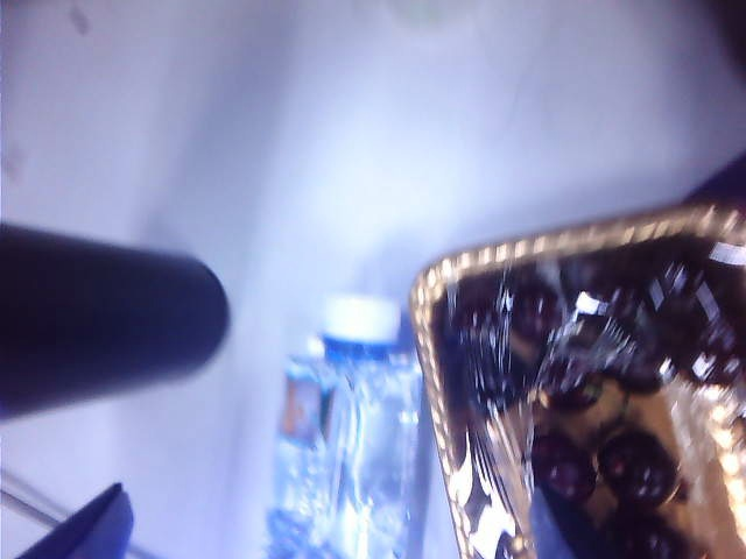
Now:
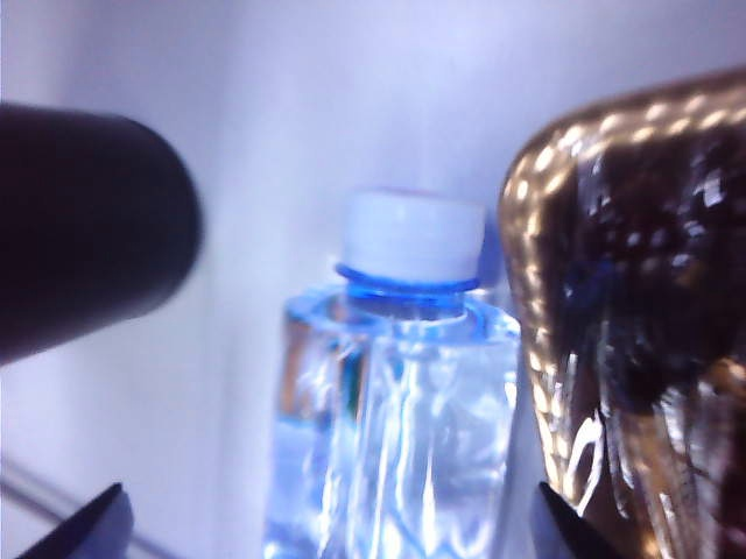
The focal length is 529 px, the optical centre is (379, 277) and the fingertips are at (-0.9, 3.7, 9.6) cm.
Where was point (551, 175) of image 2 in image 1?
[435, 288]
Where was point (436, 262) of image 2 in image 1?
[373, 331]
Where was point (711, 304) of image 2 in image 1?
[523, 357]
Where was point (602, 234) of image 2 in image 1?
[463, 320]
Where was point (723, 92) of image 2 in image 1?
[517, 248]
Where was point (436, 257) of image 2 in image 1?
[373, 328]
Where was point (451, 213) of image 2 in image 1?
[382, 306]
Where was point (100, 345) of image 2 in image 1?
[147, 403]
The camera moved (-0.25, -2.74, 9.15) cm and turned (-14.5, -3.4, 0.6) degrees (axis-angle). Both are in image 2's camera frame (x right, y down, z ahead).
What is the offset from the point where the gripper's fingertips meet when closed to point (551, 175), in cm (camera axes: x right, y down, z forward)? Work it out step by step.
Same point in image 1: (435, 288)
Lens distortion: small
Corrected for the turn = (435, 288) rotated by (14.5, 3.4, -0.6) degrees = (469, 151)
Parallax in x = 469 - 551 = -82 px
Pixels from centre = 469 - 379 = 90 px
Depth = (focal length × move right - pixels from centre × move ahead) / parallax = (529 × (-0.25) - 90 × 9.15) / (-82) = (-132.25 - 823.5) / (-82) = -955.75 / (-82) = 11.7 cm
Right of the camera = (x - centre x) × depth / focal length = (551 - 379) × 11.7 / 529 = 3.8 cm
Down from the camera = (y - centre y) × depth / focal length = (175 - 277) × 11.7 / 529 = -2.3 cm
From the fingertips = (right, down, depth) - fingertips = (3.8, -2.3, 11.7) - (-0.9, 3.7, 9.6) = (4.7, -6.0, 2.1) cm
Between the fingers? no
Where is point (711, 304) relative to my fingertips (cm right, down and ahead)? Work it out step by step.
Same point in image 1: (523, 357)
Lens distortion: small
Corrected for the turn = (523, 357) rotated by (14.5, 3.4, -0.6) degrees = (557, 221)
Parallax in x = 557 - 711 = -154 px
Pixels from centre = 557 - 379 = 178 px
Depth = (focal length × move right - pixels from centre × move ahead) / parallax = (529 × (-0.25) - 178 × 9.15) / (-154) = (-132.25 - 1628.7) / (-154) = -1760.95 / (-154) = 11.4 cm
Right of the camera = (x - centre x) × depth / focal length = (711 - 379) × 11.4 / 529 = 7.2 cm
Down from the camera = (y - centre y) × depth / focal length = (304 - 277) × 11.4 / 529 = 0.6 cm
From the fingertips = (right, down, depth) - fingertips = (7.2, 0.6, 11.4) - (-0.9, 3.7, 9.6) = (8.1, -3.1, 1.8) cm
Between the fingers? no
